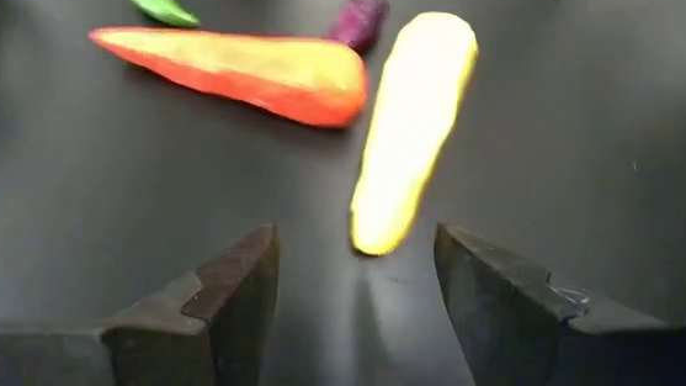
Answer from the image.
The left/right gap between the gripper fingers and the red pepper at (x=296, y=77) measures 2 cm left.
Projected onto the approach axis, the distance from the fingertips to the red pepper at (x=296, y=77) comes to 9 cm.
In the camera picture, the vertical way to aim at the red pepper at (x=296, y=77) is up.
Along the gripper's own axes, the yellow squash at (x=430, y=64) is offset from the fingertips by 4 cm right, 4 cm up and 9 cm forward.
